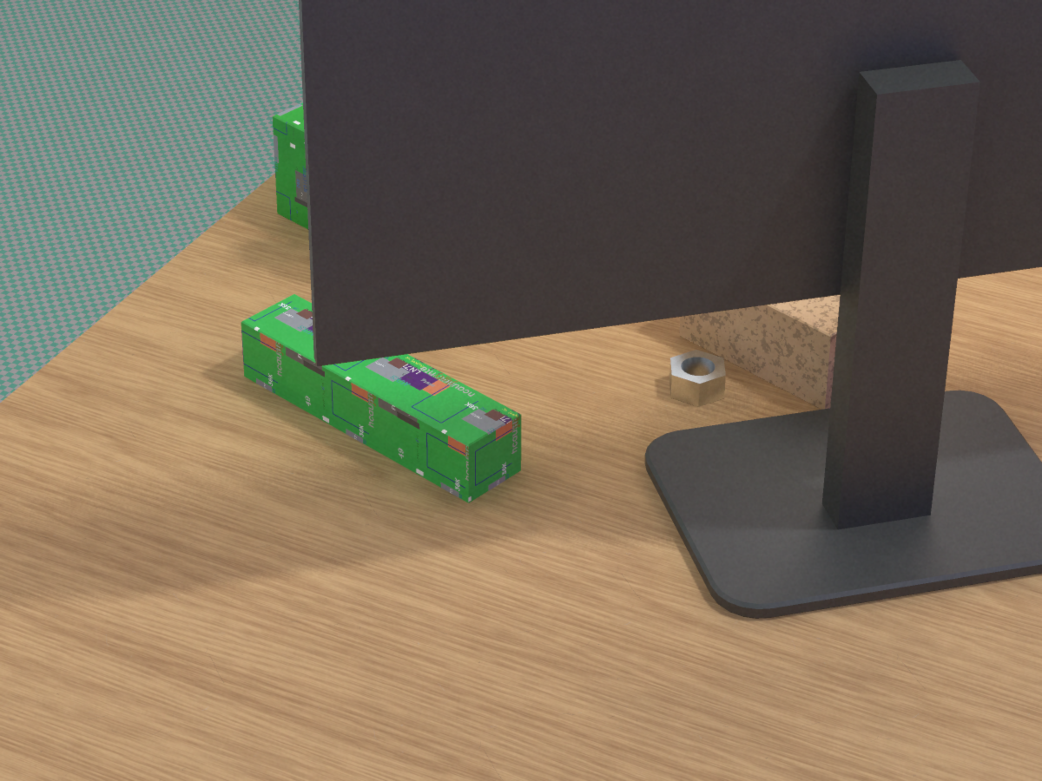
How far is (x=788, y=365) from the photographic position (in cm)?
160.5

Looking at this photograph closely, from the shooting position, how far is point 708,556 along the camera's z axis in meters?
1.464

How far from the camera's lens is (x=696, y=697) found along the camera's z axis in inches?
54.41

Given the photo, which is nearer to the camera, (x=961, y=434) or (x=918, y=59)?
(x=918, y=59)

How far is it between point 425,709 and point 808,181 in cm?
33.5

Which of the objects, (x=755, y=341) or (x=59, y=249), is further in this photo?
(x=59, y=249)

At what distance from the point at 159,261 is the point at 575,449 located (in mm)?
1902

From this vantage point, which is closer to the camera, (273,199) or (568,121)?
(568,121)

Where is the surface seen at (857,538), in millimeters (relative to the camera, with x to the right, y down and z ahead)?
(185, 81, 1479)

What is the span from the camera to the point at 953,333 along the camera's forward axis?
1671mm

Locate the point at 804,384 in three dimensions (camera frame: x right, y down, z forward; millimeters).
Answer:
(169, -3, 1601)

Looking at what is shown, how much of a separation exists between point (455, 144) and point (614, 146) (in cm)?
8.2

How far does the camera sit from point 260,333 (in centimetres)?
159.3

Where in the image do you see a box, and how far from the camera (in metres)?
(387,403), 1.533 metres

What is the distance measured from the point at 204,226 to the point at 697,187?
2156 millimetres

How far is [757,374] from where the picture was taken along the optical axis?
5.340 feet

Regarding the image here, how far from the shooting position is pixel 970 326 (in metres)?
1.678

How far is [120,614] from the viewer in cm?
143.5
